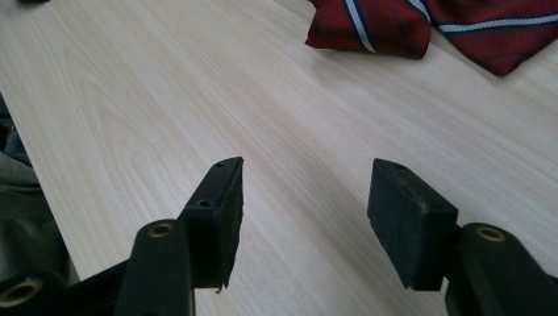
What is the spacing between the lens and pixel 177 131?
19.0 cm

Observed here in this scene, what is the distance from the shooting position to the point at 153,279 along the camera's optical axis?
0.173ft

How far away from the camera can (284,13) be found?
195mm

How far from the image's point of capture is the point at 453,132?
0.143m

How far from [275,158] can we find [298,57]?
68 mm

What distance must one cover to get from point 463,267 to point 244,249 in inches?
4.41

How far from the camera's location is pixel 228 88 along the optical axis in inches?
7.46

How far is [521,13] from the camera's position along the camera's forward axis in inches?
5.63

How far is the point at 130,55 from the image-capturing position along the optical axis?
225 mm

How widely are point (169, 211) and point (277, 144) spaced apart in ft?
0.254

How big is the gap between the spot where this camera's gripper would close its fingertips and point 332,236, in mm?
50

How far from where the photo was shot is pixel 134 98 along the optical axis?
210mm

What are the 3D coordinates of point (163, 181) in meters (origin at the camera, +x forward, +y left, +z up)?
(0.181, 0.073, -0.015)

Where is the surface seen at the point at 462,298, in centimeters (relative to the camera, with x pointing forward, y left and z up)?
(6.3, -4.1, -3.1)

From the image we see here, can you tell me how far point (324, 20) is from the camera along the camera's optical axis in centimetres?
15.1

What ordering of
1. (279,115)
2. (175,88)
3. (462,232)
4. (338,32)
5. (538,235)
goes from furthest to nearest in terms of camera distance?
(175,88), (279,115), (338,32), (538,235), (462,232)

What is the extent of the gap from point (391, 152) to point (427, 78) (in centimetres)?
4.6

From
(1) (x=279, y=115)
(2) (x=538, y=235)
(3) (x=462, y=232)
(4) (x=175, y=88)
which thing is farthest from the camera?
(4) (x=175, y=88)

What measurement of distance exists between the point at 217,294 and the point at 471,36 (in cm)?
18.9

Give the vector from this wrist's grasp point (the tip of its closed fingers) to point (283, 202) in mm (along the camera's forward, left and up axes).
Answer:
(44, 6, -18)

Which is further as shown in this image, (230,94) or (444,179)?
(230,94)

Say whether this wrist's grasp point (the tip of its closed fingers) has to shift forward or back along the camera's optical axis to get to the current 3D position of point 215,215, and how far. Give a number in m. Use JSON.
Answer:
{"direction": "back", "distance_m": 0.043}

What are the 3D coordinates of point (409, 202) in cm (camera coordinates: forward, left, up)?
(7.5, -3.5, -1.2)

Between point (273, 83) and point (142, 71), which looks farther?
point (142, 71)

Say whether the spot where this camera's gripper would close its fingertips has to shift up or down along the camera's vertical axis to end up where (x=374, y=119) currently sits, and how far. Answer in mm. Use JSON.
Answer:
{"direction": "up", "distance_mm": 28}

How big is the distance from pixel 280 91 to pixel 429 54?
0.284 feet

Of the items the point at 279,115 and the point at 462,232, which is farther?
the point at 279,115
